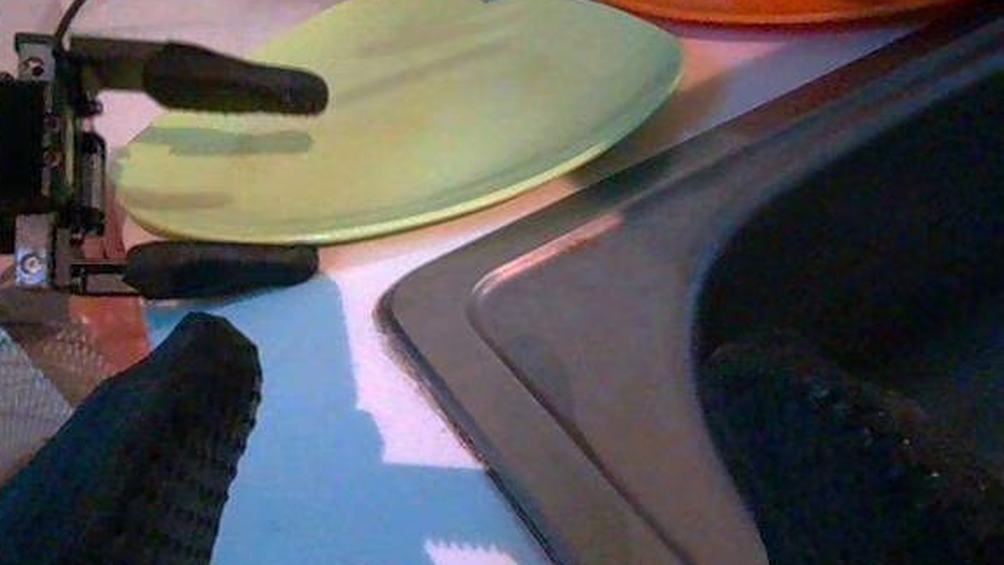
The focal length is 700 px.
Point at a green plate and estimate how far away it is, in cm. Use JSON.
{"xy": [475, 91], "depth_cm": 30.1}
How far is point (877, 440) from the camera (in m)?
0.07
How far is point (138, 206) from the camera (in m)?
0.26
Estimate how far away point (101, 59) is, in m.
0.22
